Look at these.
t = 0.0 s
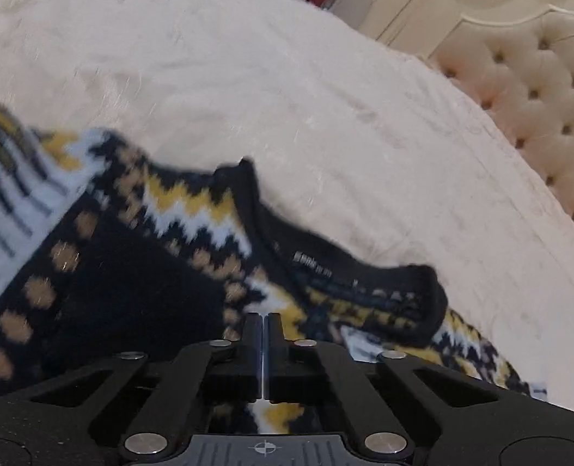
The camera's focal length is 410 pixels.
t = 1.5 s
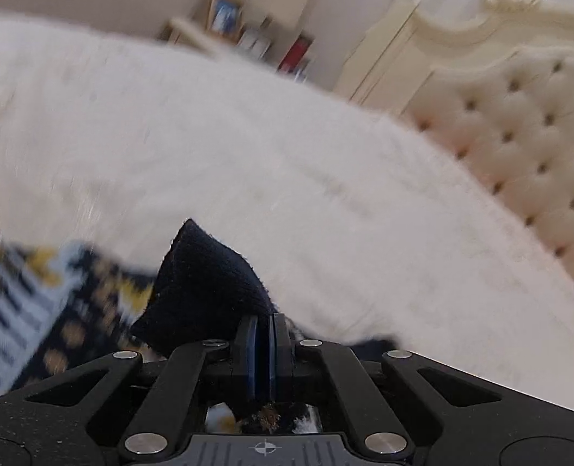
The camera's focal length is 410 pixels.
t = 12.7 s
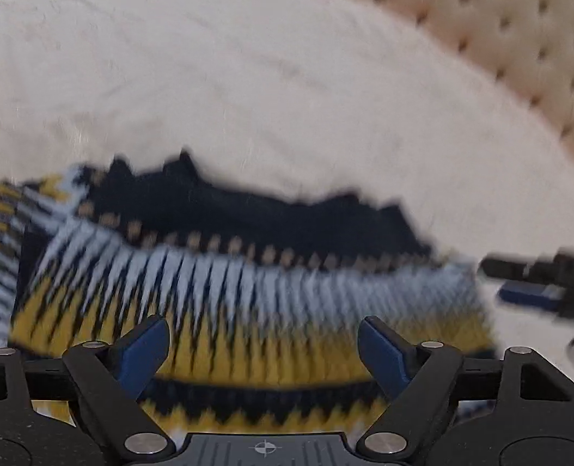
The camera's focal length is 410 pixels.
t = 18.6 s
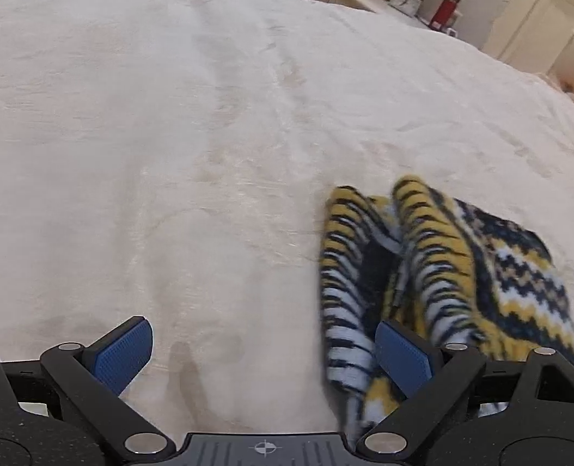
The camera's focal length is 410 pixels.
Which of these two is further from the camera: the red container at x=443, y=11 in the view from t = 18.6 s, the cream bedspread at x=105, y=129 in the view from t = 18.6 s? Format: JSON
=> {"answer": "red container"}
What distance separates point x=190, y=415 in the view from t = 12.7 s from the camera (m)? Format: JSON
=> {"answer_m": 0.192}
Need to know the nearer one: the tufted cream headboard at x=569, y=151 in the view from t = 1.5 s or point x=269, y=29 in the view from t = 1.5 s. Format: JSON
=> {"answer": "tufted cream headboard at x=569, y=151 in the view from t = 1.5 s"}
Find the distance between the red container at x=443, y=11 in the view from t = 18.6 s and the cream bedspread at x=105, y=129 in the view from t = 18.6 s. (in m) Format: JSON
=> {"answer_m": 1.410}
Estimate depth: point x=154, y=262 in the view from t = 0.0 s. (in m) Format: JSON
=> {"answer_m": 0.165}
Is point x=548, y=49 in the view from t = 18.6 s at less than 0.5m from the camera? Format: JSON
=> {"answer": false}
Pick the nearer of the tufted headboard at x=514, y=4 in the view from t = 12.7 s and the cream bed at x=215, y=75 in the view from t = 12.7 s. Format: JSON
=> {"answer": "cream bed"}
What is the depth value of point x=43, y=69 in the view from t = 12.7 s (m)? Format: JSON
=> {"answer_m": 0.310}
